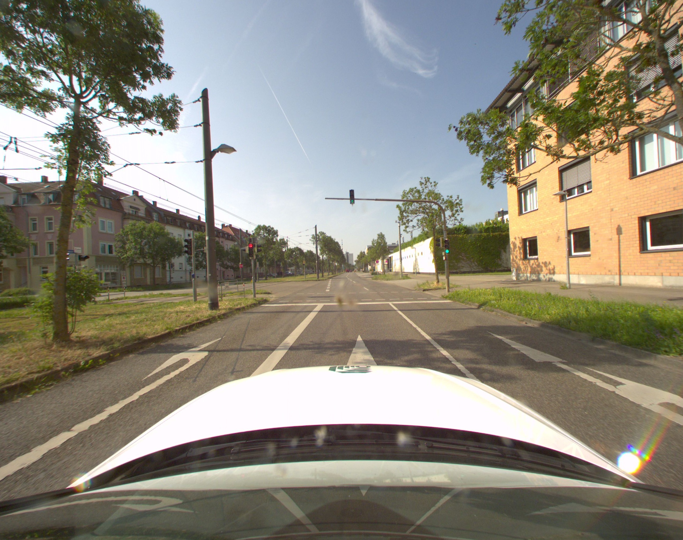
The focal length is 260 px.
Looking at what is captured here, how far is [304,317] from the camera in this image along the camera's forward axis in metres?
8.53

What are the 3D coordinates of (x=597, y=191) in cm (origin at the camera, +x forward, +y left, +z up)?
(1289, -1268, 381)

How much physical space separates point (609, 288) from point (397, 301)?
9478 mm

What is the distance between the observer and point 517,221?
19192mm

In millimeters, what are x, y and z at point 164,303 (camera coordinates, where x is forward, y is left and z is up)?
(12930, 9183, -1743)

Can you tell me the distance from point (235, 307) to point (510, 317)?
954 centimetres

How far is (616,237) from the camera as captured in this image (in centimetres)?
1209

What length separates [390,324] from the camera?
23.4 ft

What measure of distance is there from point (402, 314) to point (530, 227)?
1501 centimetres

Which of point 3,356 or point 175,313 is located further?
point 175,313

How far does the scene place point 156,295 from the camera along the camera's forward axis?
18.7 metres

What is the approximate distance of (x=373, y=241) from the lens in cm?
4974

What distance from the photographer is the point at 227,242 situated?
7782cm

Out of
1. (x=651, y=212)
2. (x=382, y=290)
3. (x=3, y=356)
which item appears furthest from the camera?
(x=382, y=290)

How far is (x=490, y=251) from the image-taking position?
37.6 m

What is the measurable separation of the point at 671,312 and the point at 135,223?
1927 inches

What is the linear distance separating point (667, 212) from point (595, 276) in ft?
12.8

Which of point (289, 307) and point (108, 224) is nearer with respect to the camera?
point (289, 307)

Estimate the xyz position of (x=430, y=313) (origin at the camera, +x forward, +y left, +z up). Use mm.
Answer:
(8538, -2807, -1479)

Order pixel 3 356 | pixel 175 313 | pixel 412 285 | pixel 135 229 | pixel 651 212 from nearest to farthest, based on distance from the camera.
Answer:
1. pixel 3 356
2. pixel 175 313
3. pixel 651 212
4. pixel 412 285
5. pixel 135 229

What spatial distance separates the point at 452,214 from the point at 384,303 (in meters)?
8.95

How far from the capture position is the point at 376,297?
1429cm

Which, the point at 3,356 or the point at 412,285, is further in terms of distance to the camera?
the point at 412,285
